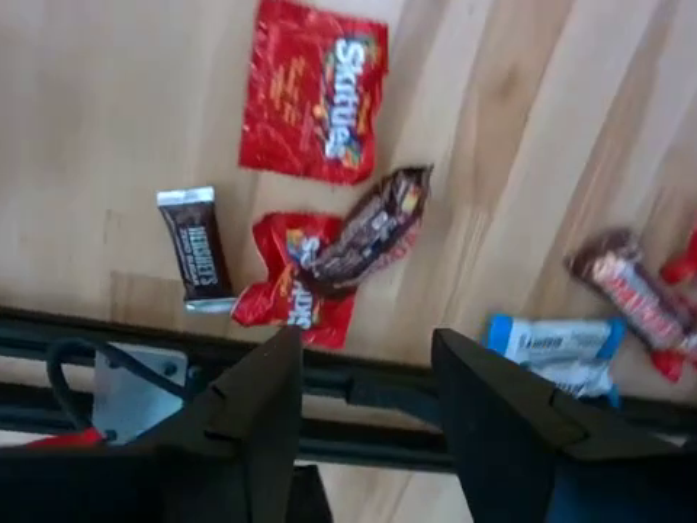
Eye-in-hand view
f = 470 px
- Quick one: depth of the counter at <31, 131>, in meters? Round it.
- approx. 0.23 meters
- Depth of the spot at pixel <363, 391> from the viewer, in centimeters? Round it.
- approx. 29 centimeters
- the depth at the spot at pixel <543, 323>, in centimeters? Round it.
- approx. 31 centimeters
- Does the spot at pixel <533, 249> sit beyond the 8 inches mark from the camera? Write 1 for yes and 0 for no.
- 1
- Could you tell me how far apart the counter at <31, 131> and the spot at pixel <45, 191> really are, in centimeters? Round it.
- approx. 3 centimeters
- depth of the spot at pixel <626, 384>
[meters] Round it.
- approx. 0.35 meters
